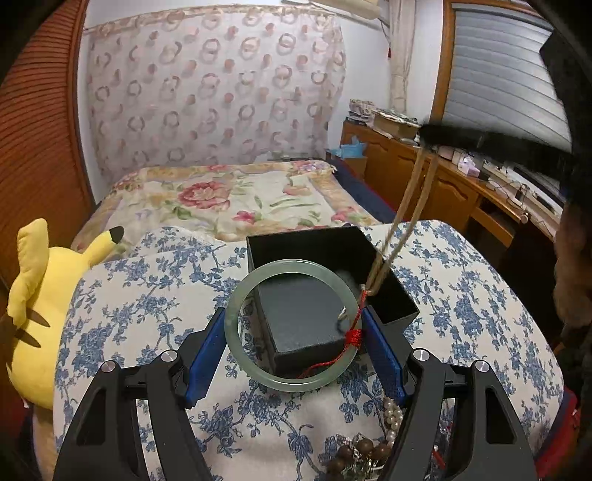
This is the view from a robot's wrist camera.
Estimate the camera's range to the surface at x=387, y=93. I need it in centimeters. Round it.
172 centimeters.
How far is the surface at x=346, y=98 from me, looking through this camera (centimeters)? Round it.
185 centimeters.
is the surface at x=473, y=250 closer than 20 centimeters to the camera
no
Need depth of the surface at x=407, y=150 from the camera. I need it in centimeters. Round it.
Maybe 139 centimeters.
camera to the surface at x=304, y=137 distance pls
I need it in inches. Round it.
Looks like 77 inches.
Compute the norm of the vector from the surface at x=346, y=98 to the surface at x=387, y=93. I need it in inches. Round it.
About 17 inches.
